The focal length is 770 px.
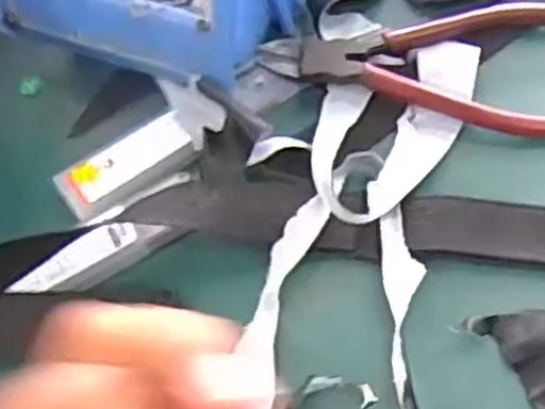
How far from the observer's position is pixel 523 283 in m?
0.31

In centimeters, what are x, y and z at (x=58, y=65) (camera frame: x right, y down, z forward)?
(-9.8, -6.7, 41.7)

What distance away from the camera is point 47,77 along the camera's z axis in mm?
415

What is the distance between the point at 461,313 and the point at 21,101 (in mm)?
233

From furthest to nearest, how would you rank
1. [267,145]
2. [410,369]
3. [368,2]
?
[368,2] > [267,145] > [410,369]

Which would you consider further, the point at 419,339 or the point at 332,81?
the point at 332,81

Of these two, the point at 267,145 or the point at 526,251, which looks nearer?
the point at 526,251

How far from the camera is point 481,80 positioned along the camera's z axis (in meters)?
0.35

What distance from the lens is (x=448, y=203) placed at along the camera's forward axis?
329 mm

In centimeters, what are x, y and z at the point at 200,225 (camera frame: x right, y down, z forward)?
(-2.7, 0.9, 33.3)

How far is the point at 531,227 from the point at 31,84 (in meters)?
0.25

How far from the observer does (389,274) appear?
319mm

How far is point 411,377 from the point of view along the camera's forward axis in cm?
30.2

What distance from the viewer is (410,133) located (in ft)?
1.14

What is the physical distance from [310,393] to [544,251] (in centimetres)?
11.2

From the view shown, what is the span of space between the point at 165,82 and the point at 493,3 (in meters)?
0.16

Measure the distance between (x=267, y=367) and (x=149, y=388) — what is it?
17.8 cm

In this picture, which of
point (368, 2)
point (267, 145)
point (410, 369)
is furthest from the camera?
point (368, 2)

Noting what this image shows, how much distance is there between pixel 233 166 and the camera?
1.127 ft

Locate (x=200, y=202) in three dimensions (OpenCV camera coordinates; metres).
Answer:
(-0.027, 0.000, 0.336)

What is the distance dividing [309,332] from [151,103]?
14.3 centimetres

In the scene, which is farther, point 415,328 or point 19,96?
point 19,96

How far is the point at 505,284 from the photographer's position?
1.029 ft
